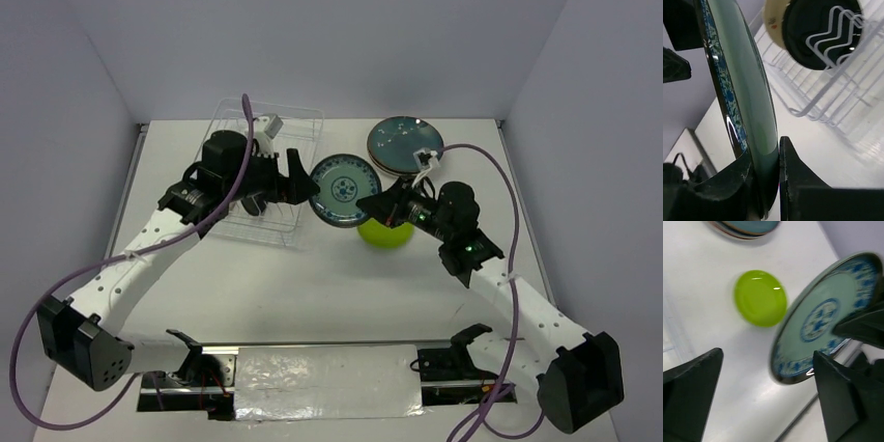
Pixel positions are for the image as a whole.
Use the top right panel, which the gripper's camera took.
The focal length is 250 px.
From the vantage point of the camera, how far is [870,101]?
0.40 metres

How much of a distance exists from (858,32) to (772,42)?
0.30 metres

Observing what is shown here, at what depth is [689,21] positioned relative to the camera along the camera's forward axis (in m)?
0.25

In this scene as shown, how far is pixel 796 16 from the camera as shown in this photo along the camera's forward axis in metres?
0.41

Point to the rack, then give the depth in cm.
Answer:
(874, 53), 42.6 cm

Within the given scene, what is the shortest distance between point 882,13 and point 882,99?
0.17 m

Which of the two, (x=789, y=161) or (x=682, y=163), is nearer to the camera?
(x=789, y=161)

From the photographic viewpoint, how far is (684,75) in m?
0.17

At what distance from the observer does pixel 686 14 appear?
0.24 m

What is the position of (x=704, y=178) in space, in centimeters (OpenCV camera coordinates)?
(-17.5, 17.3, 64.2)

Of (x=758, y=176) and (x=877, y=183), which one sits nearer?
(x=758, y=176)

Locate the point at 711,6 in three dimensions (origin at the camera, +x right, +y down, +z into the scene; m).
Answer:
(-0.025, -0.042, 0.103)

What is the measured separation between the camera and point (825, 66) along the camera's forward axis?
437 mm

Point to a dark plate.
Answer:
(819,21)

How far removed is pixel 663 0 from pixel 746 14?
1.957 feet

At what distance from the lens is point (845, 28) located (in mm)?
415

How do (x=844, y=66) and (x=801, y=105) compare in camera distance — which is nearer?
(x=844, y=66)

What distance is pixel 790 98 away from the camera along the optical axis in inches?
21.21

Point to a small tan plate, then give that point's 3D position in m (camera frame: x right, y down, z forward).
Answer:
[780, 2], at (0.014, -0.213, 0.496)

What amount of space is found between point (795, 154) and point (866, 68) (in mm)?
361
